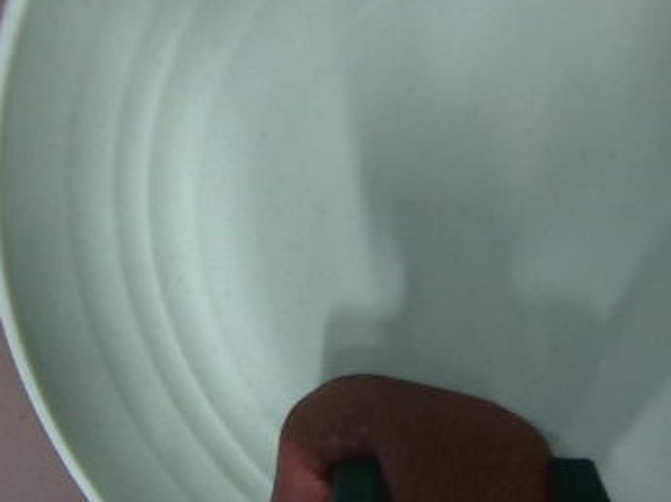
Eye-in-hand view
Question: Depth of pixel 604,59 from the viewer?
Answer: Around 0.136 m.

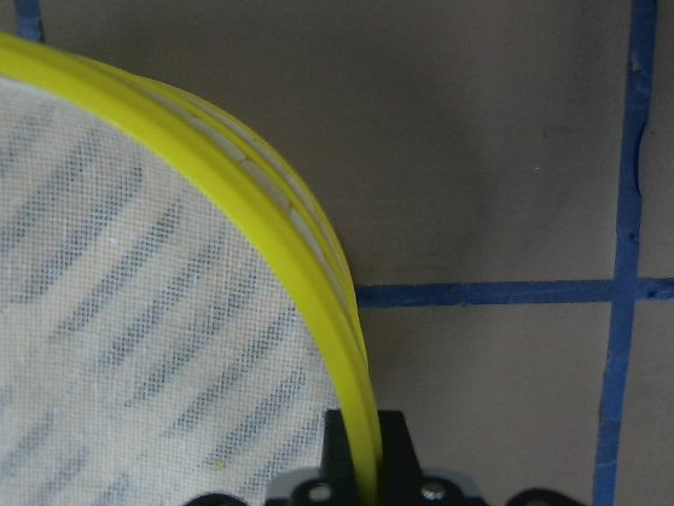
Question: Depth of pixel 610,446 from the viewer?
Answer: Around 0.261 m.

